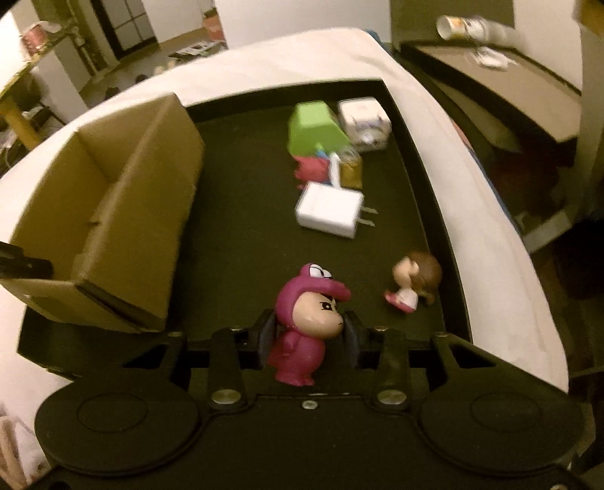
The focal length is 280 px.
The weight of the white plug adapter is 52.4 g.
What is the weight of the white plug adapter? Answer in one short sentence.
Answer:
The white plug adapter weighs 52.4 g.
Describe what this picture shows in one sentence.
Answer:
A black gripper holds a toy figure in a magenta outfit above a black tray that contains a cardboard box, a white plug adapter and several small toys.
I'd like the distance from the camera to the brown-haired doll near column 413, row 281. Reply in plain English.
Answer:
The camera is 0.167 meters from the brown-haired doll near column 413, row 281.
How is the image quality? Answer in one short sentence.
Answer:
The image is somewhat dim and slightly soft, with a warm yellowish tint.
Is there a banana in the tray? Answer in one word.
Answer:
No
